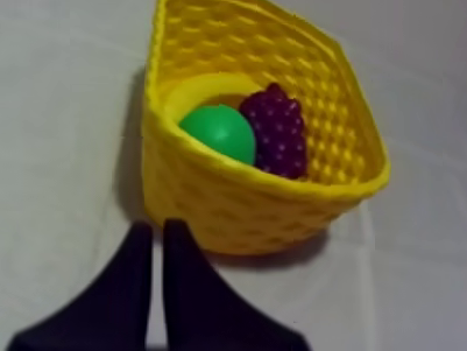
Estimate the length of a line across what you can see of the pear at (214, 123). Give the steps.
Actual size ≈ 5.6 cm
Endpoints: (191, 110), (255, 146)
Size in the image = √((255 - 191)² + (146 - 110)²) = 73 px
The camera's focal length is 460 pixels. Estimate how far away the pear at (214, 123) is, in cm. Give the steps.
Depth = focal length · actual size / size in the image = 460 · 5.6 / 73 = 35.3 cm
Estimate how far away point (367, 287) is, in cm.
33.2
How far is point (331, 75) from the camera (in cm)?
38.7
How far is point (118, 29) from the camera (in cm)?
47.4
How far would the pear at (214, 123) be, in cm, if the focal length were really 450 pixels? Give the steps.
Depth = focal length · actual size / size in the image = 450 · 5.6 / 73 = 34.5 cm
